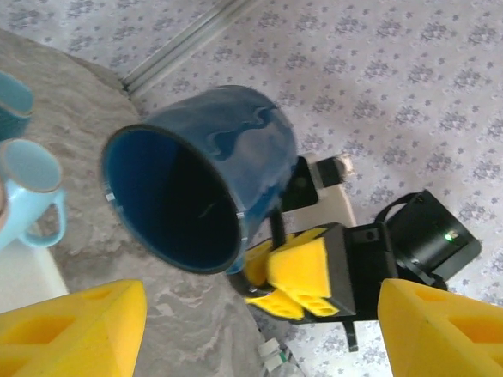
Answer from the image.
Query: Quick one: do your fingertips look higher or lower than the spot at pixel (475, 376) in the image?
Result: higher
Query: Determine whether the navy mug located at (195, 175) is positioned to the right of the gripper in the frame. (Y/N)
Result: N
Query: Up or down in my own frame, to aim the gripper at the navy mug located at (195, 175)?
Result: down
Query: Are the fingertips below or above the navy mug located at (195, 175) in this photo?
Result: below
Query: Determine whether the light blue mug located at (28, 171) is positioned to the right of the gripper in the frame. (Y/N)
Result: N
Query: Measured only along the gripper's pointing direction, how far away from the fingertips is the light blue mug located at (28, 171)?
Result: roughly 19 centimetres
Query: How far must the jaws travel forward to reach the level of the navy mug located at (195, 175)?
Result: roughly 12 centimetres
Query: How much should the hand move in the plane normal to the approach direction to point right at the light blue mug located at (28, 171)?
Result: left 20 centimetres, then down 5 centimetres
